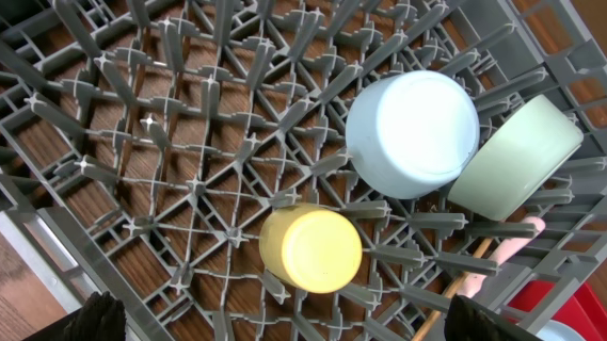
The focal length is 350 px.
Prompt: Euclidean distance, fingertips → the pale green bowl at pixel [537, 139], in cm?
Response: roughly 26.1 centimeters

